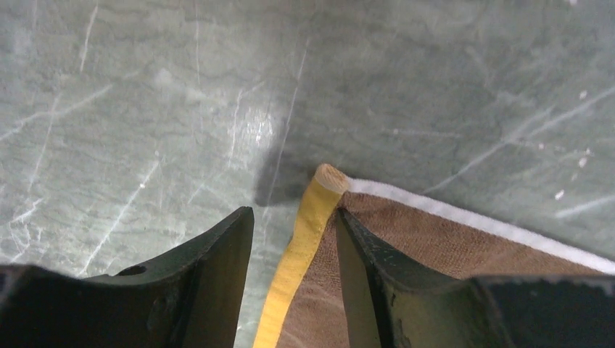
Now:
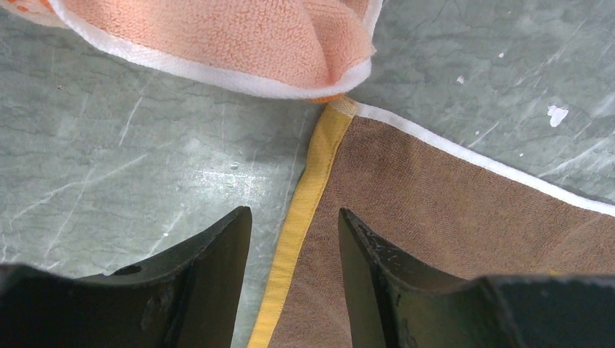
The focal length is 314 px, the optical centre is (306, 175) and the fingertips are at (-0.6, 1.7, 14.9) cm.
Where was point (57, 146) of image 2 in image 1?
[17, 66]
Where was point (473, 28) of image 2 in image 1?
out of view
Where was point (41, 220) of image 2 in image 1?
[17, 151]
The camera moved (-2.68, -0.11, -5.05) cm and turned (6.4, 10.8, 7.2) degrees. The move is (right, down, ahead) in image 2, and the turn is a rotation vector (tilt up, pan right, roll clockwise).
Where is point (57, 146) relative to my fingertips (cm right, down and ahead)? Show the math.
Match in image 1: (17, 66)
Lens distortion: small
With the camera's turn undone = (17, 66) rotated by (-6.4, -10.8, -7.2) degrees = (-118, 132)
Disparity in x = -118 - 57 = -175 px
Pixels from centre = -118 - 306 = -424 px
Depth = (focal length · move right - pixels from centre · move ahead) / disparity = (314 · (-2.68) - (-424) · (-5.05)) / (-175) = (-841.52 - 2141.2) / (-175) = -2982.72 / (-175) = 17.0 cm
Right of the camera ≈ -13.7 cm
Down from the camera ≈ -1.6 cm
From the fingertips = (right, down, depth) - fingertips = (-13.7, -1.6, 17.0) - (-0.6, 1.7, 14.9) = (-13.1, -3.3, 2.1) cm
Between the fingers? no
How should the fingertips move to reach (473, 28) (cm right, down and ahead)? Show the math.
Match in image 1: out of view, so can't triangulate
Depth by eye ≈ 15.5 cm
Right of the camera ≈ 8.4 cm
Down from the camera ≈ -7.4 cm
From the fingertips = (right, down, depth) - fingertips = (8.4, -7.4, 15.5) - (-0.6, 1.7, 14.9) = (9.0, -9.1, 0.6) cm
Between the fingers? no
